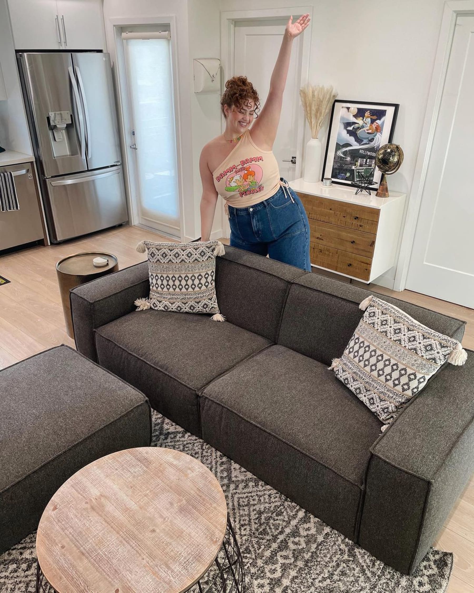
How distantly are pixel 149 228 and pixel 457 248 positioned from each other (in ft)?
10.3

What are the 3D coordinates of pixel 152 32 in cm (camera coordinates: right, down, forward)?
(-76, -236, 437)

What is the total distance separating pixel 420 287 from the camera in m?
3.90

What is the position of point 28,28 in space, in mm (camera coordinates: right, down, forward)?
(-1777, -2277, 4152)

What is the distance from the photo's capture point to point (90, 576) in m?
1.33

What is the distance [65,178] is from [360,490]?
4040mm

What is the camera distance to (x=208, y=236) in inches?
111

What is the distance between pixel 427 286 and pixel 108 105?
3430 millimetres

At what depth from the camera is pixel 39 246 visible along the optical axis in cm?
483

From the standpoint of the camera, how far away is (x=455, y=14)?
3.08m

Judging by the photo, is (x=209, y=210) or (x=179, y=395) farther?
(x=209, y=210)

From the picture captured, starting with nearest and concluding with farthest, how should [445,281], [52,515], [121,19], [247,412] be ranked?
[52,515] < [247,412] < [445,281] < [121,19]

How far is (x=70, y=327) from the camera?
320 centimetres

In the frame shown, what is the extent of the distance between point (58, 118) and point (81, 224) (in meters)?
1.04

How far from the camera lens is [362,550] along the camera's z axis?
185cm

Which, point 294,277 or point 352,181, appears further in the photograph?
point 352,181

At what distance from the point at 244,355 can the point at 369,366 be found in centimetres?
63

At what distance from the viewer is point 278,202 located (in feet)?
8.30

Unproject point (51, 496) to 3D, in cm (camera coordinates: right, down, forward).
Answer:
(-71, 77, 187)

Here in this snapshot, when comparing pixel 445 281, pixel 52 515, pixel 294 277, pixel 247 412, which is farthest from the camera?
pixel 445 281

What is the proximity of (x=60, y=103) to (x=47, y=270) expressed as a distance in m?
1.51

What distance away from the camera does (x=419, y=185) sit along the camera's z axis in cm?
357

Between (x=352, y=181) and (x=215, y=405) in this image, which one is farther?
(x=352, y=181)
